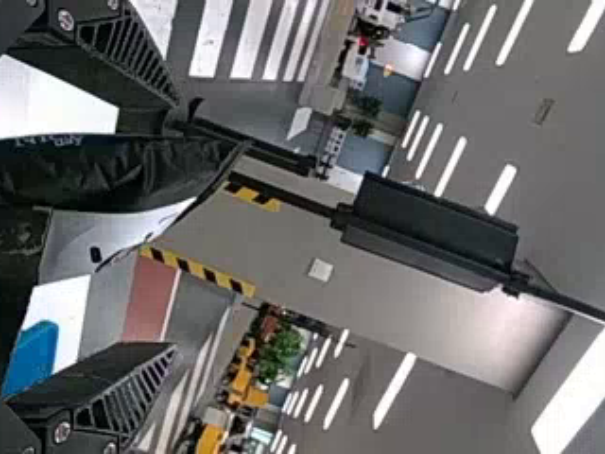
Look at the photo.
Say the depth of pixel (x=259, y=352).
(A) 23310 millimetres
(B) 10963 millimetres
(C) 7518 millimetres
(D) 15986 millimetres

C

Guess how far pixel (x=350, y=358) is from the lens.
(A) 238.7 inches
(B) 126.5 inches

A

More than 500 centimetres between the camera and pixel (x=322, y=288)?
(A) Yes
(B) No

B

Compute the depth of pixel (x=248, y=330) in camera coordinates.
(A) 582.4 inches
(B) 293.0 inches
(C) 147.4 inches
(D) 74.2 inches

B

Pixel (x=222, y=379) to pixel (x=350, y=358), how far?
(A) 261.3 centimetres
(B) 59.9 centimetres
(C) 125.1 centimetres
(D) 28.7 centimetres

A

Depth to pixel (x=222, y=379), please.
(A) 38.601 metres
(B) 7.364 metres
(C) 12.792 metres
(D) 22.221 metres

B

